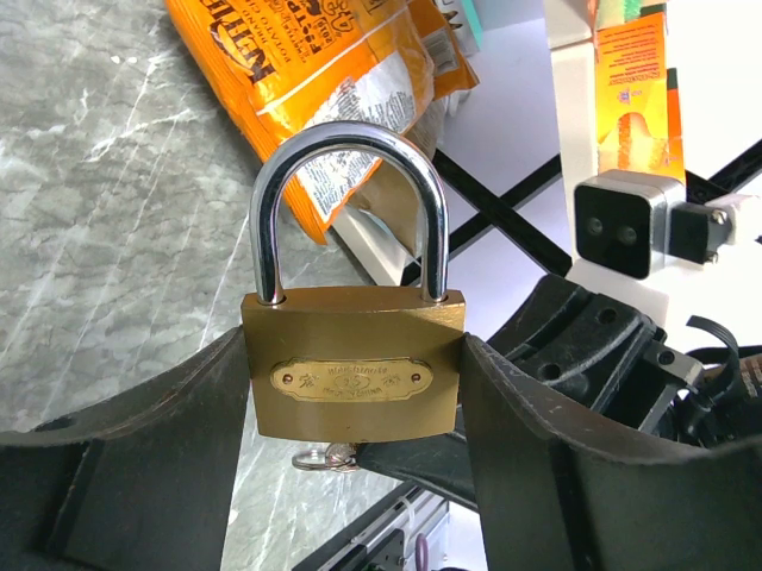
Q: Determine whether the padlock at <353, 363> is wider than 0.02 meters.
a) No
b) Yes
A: b
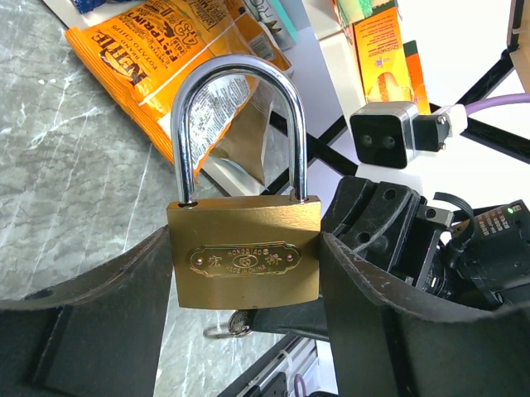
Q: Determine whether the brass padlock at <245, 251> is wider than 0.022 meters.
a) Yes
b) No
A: a
